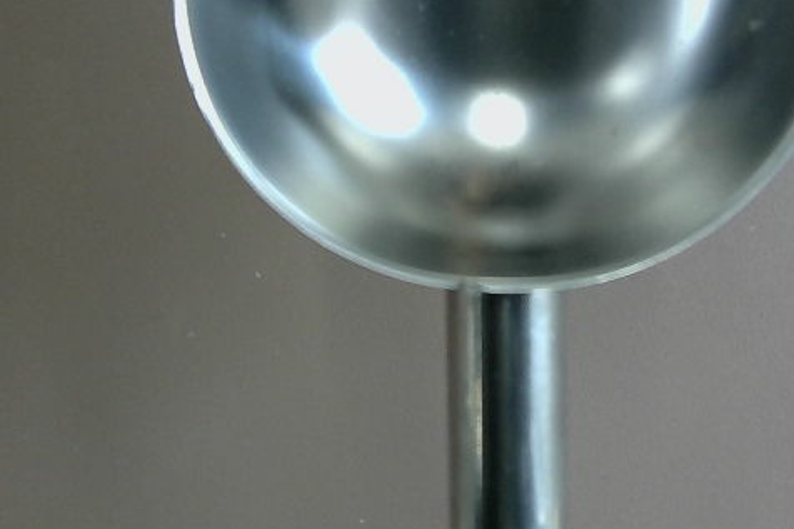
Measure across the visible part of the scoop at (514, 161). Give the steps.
Actual size: about 9.4 cm
Endpoints: (234, 161), (781, 161)
Size in pixels = 781 - 234 = 547 px
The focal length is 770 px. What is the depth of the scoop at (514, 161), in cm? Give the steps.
Depth = focal length * actual size / size in pixels = 770 * 9.4 / 547 = 13.2 cm
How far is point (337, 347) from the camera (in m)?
0.234
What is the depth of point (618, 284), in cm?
22.8
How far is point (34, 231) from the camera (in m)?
0.233
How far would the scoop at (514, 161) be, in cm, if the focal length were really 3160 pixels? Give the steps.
Depth = focal length * actual size / size in pixels = 3160 * 9.4 / 547 = 54.3 cm
